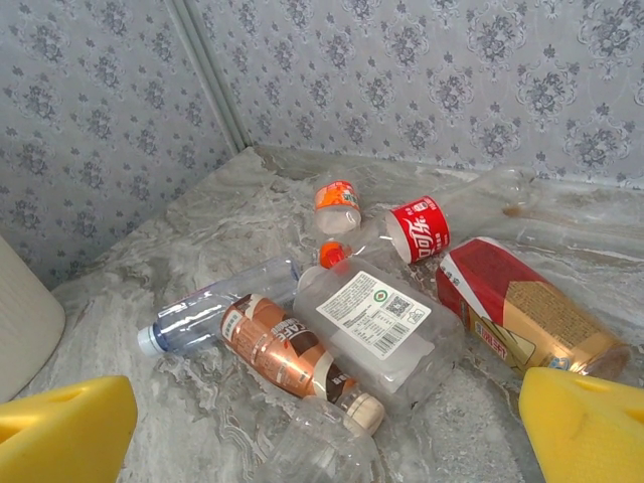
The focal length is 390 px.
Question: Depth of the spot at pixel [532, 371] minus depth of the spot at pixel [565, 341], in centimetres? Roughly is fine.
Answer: -17

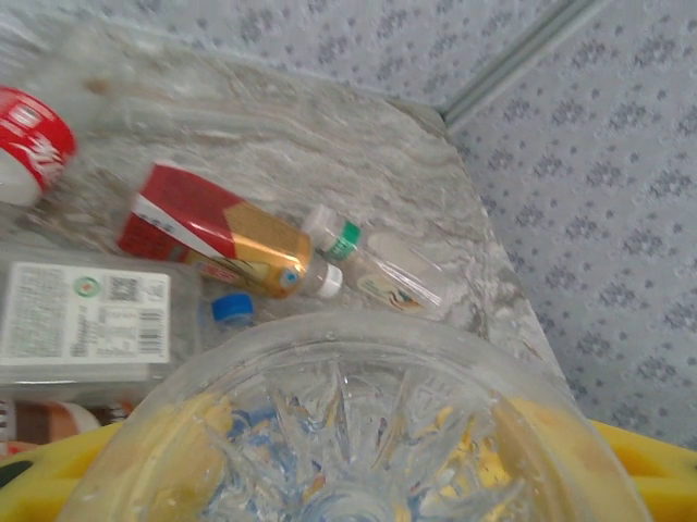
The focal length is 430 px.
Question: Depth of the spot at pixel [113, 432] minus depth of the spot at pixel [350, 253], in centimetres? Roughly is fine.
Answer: -35

